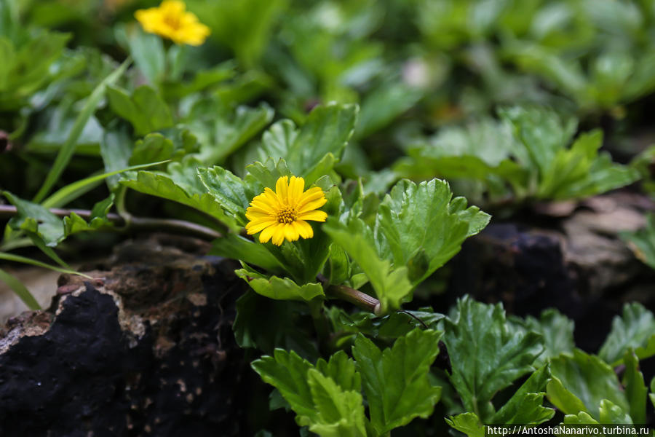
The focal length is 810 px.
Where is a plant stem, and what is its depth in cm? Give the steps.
Pixel: (351, 296)
Edges: (318, 279), (380, 309)
Apparent size = sqrt((380 - 318)^2 + (309 - 279)^2) = 69 px
True size ≈ 1.7 cm
Depth = focal length * true size / apparent size = 810 * 1.7 / 69 = 20.0 cm
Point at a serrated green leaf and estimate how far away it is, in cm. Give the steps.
Pixel: (485, 353)
Edges: (484, 304), (488, 419)
Apparent size = sqrt((488 - 484)^2 + (419 - 304)^2) = 115 px
True size ≈ 3.1 cm
Depth = focal length * true size / apparent size = 810 * 3.1 / 115 = 21.8 cm
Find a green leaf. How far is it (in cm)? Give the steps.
Pixel: (77, 131)
Edges: (36, 201), (128, 58)
Apparent size = sqrt((128 - 36)^2 + (201 - 58)^2) = 170 px
True size ≈ 5.0 cm
Depth = focal length * true size / apparent size = 810 * 5.0 / 170 = 23.8 cm
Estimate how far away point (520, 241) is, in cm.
25.4
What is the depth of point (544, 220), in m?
0.28
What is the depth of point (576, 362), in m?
0.22
